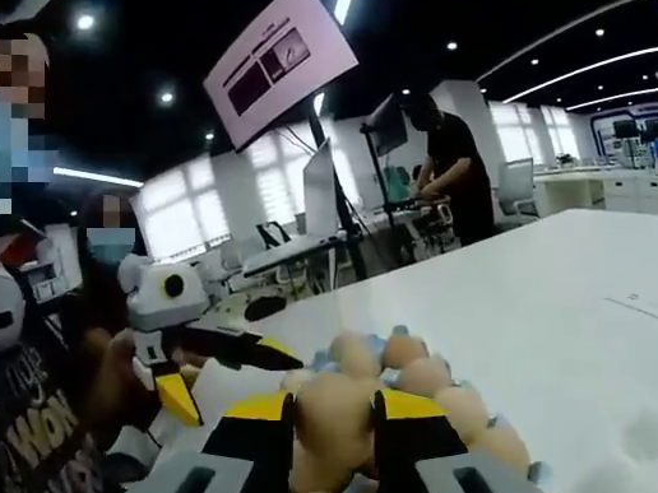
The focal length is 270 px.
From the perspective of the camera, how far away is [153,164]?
3.865 metres

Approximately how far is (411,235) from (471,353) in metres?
1.977

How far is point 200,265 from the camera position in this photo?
4.058 metres

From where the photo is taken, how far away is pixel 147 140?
3.150 meters

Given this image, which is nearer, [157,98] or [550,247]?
[550,247]

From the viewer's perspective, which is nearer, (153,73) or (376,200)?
(153,73)

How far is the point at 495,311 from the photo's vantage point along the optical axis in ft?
1.026

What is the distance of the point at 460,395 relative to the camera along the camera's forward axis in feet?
0.457

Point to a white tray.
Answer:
[648, 442]

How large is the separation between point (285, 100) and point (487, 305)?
0.732m

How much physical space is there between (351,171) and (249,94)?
372.4cm

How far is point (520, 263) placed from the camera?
43.5cm

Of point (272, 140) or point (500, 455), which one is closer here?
point (500, 455)

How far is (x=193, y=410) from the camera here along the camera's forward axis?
143 mm

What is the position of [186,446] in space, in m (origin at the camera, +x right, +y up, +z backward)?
(-0.157, -0.213, -0.201)

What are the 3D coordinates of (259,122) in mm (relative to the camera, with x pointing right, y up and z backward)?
(-229, 412, -805)

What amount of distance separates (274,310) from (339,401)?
0.510m

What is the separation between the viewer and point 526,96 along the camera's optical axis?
12.952ft
